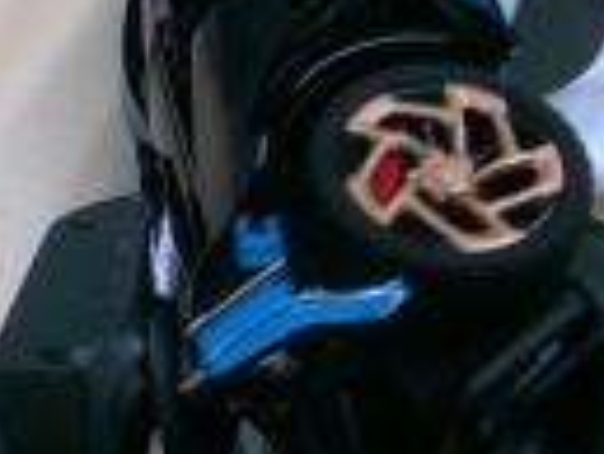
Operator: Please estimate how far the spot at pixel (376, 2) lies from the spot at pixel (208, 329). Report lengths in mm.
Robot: ~32 millimetres
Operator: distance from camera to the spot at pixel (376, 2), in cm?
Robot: I'd estimate 8.8 centimetres.
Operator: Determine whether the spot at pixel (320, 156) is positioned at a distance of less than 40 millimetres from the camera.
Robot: No
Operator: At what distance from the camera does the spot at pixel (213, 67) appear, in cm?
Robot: 9.8 centimetres, roughly.
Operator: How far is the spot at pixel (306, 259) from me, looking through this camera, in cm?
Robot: It's roughly 7.7 centimetres from the lens.
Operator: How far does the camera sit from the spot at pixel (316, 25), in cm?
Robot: It's roughly 8.7 centimetres from the lens.
